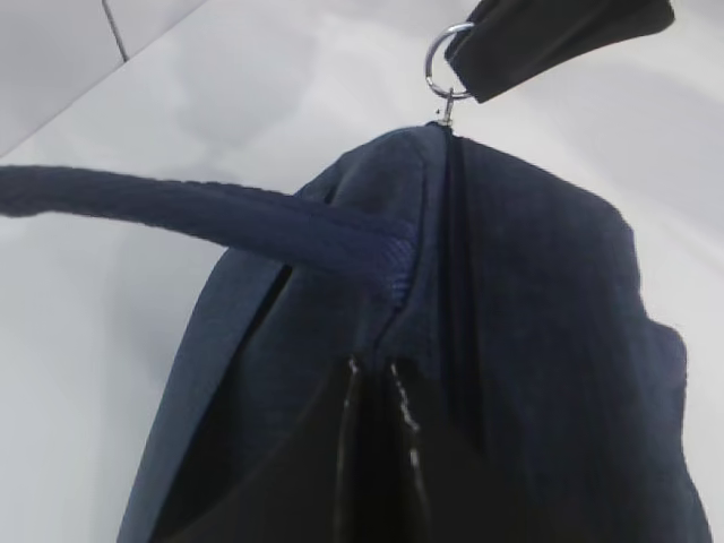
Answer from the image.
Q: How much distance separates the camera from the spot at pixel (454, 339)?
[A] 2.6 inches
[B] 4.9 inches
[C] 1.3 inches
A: [B] 4.9 inches
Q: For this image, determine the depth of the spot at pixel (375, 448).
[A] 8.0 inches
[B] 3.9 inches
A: [B] 3.9 inches
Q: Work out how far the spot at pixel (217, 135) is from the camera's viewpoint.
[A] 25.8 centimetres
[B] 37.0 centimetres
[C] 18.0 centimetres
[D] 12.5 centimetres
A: [B] 37.0 centimetres
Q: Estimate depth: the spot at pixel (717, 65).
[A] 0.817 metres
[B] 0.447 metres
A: [B] 0.447 metres
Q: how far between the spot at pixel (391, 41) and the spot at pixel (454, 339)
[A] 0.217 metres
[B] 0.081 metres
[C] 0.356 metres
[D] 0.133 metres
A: [C] 0.356 metres
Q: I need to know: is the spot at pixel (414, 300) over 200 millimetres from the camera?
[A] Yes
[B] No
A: [B] No
